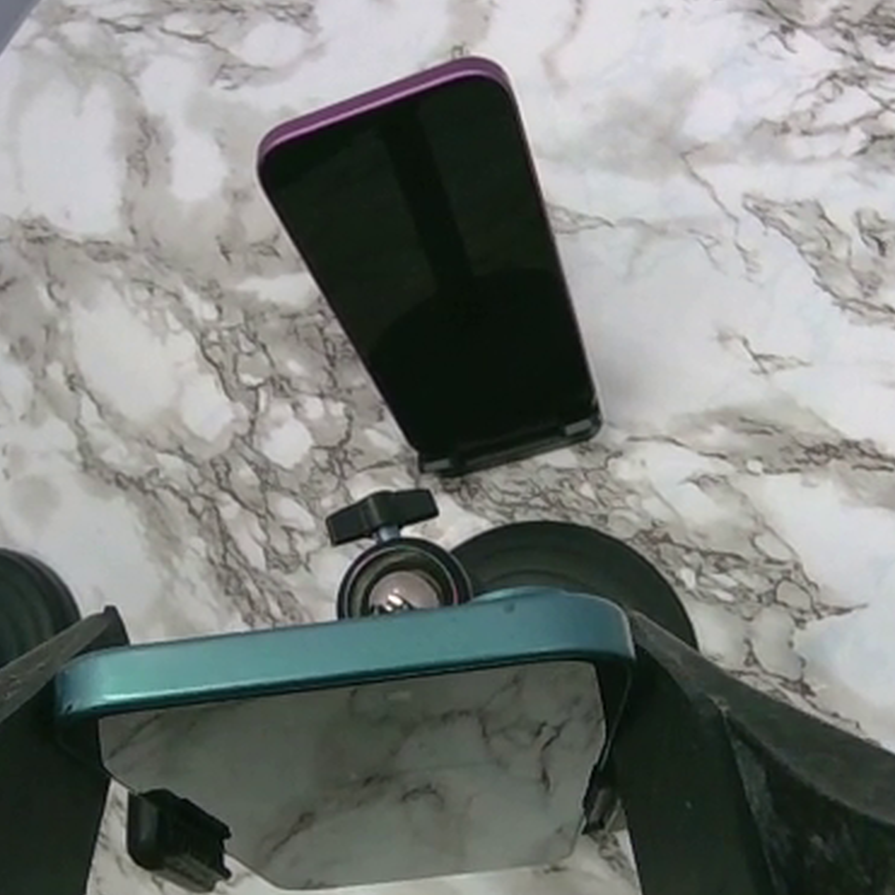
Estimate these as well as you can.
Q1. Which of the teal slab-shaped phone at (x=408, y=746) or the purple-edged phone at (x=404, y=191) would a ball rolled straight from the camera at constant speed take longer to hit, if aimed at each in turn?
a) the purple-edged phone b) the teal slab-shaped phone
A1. a) the purple-edged phone

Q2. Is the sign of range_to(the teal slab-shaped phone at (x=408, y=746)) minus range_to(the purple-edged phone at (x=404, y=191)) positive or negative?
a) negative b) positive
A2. a) negative

